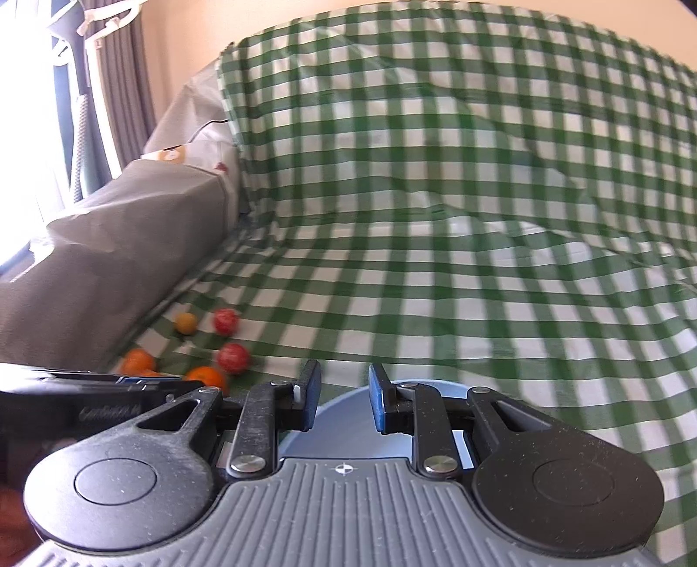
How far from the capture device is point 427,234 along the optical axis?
0.487 metres

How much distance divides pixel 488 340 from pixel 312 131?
46.2cm

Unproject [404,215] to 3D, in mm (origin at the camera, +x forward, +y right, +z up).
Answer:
(513, 98, 124)

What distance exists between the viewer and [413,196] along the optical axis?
1.694 feet

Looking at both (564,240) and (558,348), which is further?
(564,240)

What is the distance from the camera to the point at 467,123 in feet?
1.537

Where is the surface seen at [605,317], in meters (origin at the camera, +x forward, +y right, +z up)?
(0.310, 0.325, -0.032)

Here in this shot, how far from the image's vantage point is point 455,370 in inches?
11.00

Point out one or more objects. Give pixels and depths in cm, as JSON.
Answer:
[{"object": "blue bowl", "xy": [349, 428], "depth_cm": 23.9}, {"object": "fruits", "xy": [233, 358], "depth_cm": 29.7}, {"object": "checked cloth", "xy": [436, 218], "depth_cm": 49.3}]

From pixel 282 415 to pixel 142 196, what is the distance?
1.330 feet

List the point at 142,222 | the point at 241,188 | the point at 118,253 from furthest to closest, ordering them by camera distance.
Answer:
the point at 241,188, the point at 142,222, the point at 118,253

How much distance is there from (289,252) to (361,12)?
489 millimetres

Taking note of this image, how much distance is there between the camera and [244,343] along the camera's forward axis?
0.346m

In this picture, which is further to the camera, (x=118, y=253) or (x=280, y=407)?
(x=118, y=253)

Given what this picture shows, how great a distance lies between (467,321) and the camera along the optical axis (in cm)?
34.1

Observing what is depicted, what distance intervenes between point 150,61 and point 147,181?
0.725 m

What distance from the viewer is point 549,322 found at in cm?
32.2

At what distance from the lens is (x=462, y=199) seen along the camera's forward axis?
50.2 cm
